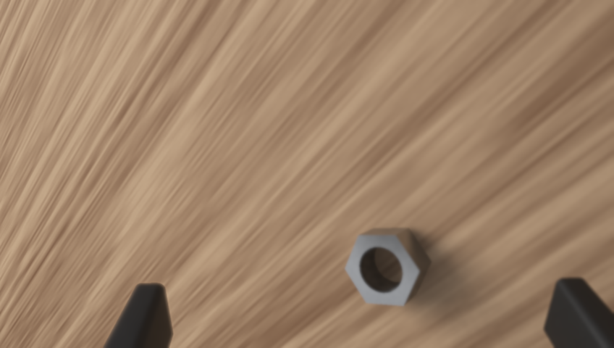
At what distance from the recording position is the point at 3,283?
226 millimetres

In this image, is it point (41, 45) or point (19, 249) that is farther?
point (19, 249)

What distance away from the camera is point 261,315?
5.73 inches

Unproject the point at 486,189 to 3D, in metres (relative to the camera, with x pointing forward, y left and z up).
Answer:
(0.107, -0.038, -0.003)

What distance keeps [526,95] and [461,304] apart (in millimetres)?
48

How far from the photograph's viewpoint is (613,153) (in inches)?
3.70

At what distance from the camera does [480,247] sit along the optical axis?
0.11m

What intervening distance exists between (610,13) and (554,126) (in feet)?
0.07

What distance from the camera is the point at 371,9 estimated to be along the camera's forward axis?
117mm

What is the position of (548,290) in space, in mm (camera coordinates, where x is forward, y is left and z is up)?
(103, -50, -24)

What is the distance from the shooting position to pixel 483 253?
109 millimetres

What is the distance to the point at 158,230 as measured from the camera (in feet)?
0.54

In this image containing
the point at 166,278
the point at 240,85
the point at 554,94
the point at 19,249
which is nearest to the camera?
the point at 554,94

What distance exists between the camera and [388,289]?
116mm

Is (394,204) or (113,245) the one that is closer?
(394,204)

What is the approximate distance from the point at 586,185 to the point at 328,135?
2.29 inches

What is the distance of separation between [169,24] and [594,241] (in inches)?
4.99

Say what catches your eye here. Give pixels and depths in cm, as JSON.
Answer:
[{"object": "nut", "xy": [371, 274], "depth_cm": 12.0}]
